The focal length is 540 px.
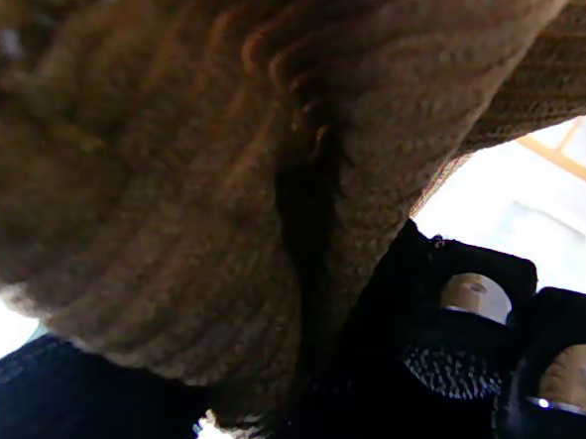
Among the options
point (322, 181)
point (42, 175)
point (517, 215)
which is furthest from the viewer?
point (517, 215)

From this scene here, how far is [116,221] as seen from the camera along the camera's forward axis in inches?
3.15

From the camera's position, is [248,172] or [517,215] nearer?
[248,172]

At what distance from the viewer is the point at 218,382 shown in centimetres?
9.8

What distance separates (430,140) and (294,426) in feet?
0.206

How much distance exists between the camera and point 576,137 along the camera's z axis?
39.7cm

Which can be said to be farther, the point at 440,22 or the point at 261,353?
the point at 261,353

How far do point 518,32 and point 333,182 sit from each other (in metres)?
0.039

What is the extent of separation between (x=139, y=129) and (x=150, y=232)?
0.047 feet

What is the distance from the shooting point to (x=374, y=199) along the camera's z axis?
95 mm

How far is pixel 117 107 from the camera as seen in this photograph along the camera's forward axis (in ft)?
0.254

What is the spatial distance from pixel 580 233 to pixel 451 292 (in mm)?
331

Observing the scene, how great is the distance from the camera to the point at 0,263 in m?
0.077

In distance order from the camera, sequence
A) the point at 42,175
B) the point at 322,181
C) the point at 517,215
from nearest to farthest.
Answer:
the point at 42,175 → the point at 322,181 → the point at 517,215

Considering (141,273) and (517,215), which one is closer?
(141,273)

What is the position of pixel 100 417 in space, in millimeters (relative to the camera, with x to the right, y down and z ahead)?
(-28, 30, 89)

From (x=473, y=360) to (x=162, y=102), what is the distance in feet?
0.219

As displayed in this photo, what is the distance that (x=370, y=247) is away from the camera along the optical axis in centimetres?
10.1

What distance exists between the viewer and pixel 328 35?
0.279 ft

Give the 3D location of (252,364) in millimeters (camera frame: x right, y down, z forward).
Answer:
(-7, 25, 99)

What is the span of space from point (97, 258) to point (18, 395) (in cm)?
2.7

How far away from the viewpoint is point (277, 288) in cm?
9.5

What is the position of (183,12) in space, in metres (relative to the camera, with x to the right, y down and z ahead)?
(-0.014, -0.028, 0.078)
